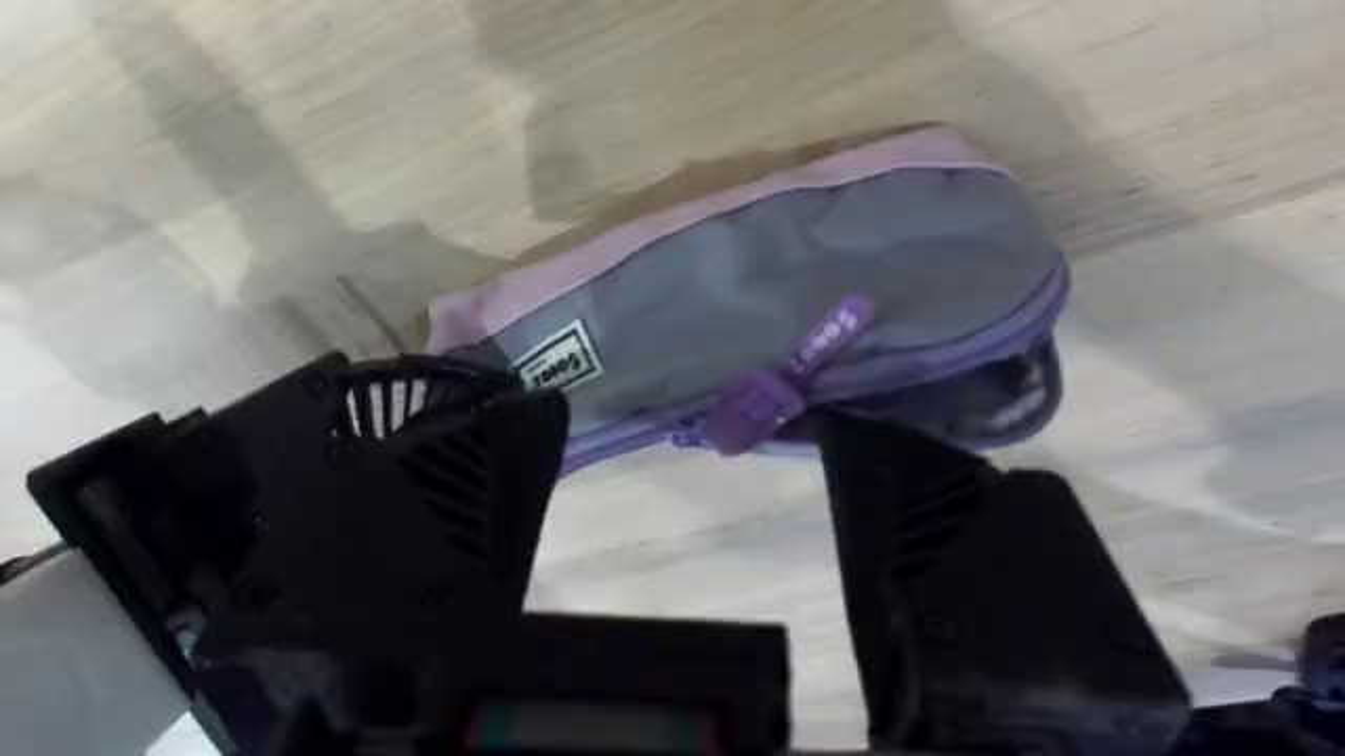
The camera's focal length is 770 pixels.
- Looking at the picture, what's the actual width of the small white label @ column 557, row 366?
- 0.7 inches.
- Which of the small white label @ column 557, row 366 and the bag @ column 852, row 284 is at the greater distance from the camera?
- The small white label.
